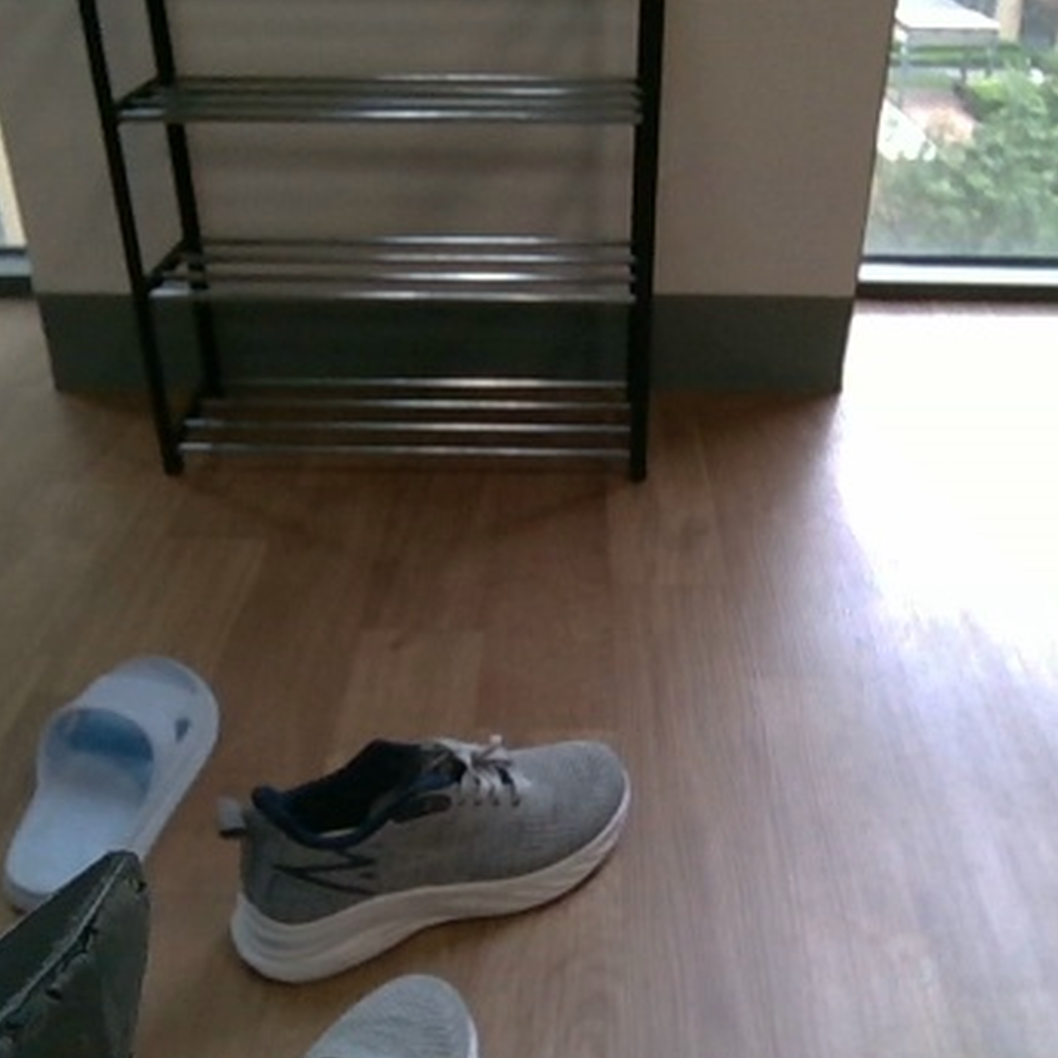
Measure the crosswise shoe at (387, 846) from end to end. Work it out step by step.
Physical size ≈ 24.3 cm
Edges: (242, 895), (621, 768)
Apparent size = √((621 - 242)² + (895 - 768)²) = 400 px
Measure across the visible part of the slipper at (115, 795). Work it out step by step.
Physical size ≈ 9.8 cm
Edges: (40, 747), (164, 826)
Apparent size = √((164 - 40)² + (826 - 747)²) = 147 px
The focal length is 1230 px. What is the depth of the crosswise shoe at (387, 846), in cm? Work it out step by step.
Depth = focal length × physical size / apparent size = 1230 × 24.3 / 400 = 74.7 cm
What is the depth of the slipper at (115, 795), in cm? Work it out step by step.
Depth = focal length × physical size / apparent size = 1230 × 9.8 / 147 = 82.0 cm
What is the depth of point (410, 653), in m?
0.97
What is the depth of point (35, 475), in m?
1.23
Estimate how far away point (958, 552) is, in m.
1.10
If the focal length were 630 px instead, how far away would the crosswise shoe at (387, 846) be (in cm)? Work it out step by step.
Depth = focal length × physical size / apparent size = 630 × 24.3 / 400 = 38.3 cm
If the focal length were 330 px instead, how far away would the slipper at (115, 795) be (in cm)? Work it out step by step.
Depth = focal length × physical size / apparent size = 330 × 9.8 / 147 = 22.0 cm
